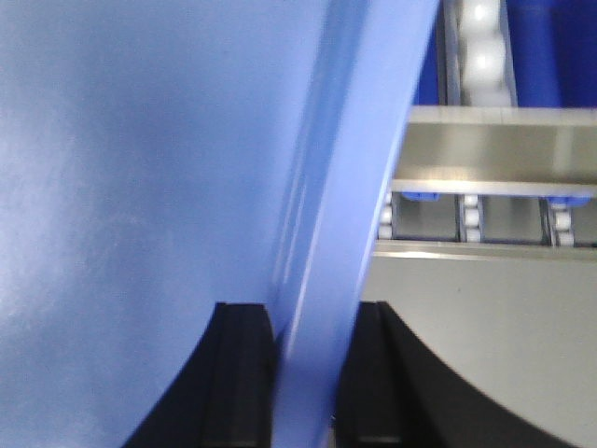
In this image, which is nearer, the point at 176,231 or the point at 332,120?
the point at 332,120

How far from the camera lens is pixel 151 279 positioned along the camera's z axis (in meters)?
0.170

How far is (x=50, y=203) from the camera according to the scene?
0.556 ft

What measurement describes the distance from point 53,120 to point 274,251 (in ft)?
0.307

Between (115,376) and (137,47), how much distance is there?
0.120m

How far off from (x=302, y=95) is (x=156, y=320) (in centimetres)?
9.7

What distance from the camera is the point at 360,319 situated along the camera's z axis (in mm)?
100

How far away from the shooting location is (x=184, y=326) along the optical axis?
0.560 ft

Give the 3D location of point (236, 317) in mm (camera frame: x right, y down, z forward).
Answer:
(-13, 23, 99)

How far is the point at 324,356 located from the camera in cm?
9.5

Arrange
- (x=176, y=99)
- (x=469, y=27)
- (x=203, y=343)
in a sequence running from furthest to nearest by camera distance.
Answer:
(x=469, y=27) > (x=176, y=99) > (x=203, y=343)

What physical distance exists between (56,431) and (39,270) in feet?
0.194

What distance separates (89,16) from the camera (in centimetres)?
16.7

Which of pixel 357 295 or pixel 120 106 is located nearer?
pixel 357 295

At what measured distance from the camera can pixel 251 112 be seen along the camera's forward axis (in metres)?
0.166

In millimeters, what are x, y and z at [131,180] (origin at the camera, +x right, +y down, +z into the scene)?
(-61, -10, 171)

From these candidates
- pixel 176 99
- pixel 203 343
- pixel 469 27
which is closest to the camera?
pixel 203 343

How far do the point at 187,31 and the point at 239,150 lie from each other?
0.151 ft

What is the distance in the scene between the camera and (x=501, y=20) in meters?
0.288

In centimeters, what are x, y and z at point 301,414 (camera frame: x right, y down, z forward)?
(0.1, 4.3, 9.7)

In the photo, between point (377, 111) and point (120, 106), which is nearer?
point (377, 111)

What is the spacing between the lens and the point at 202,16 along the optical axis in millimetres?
165

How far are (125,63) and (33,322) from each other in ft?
0.327
